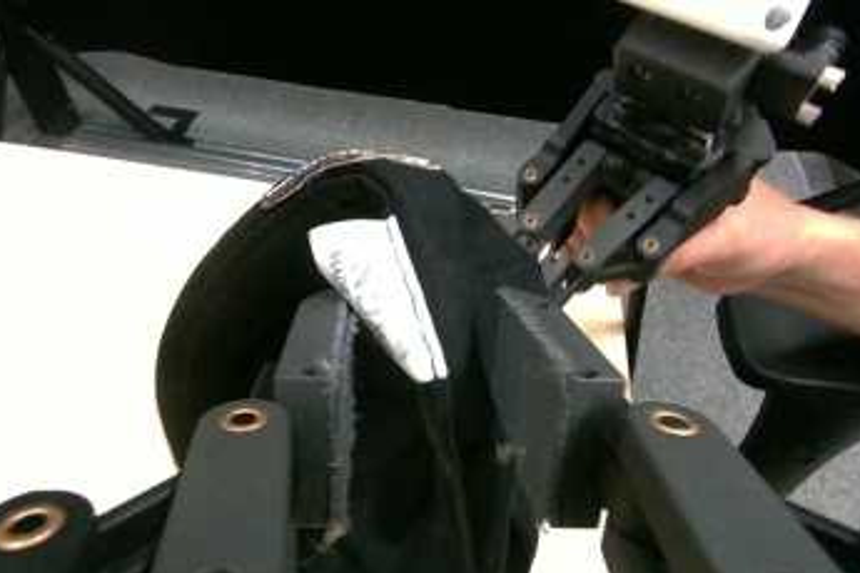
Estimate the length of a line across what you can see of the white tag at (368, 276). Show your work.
Actual size: about 2.7 cm
Edges: (349, 221), (401, 367)
Size in the image = sqrt((401 - 349)^2 + (367 - 221)^2) = 155 px
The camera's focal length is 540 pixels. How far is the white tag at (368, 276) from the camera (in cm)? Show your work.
Distance = focal length * actual size / size in the image = 540 * 2.7 / 155 = 9.4 cm
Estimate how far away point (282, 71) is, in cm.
144.4
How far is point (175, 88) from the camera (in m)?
1.557
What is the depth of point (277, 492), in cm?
5.8
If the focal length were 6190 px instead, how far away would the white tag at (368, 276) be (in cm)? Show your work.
Distance = focal length * actual size / size in the image = 6190 * 2.7 / 155 = 107.8 cm
